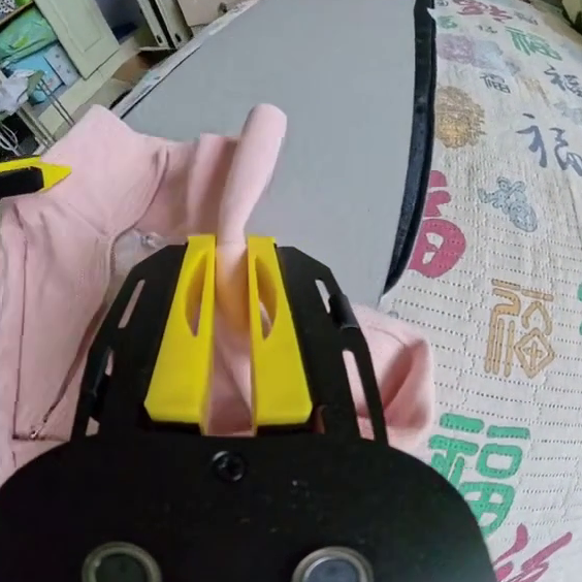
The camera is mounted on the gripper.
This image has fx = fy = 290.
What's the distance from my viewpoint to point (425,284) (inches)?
about 9.1 inches
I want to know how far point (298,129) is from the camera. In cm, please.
about 30.2 centimeters
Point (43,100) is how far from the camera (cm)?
about 116.5 centimeters
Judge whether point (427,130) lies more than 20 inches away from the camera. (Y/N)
N
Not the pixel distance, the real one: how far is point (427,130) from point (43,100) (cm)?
about 226.6 centimeters
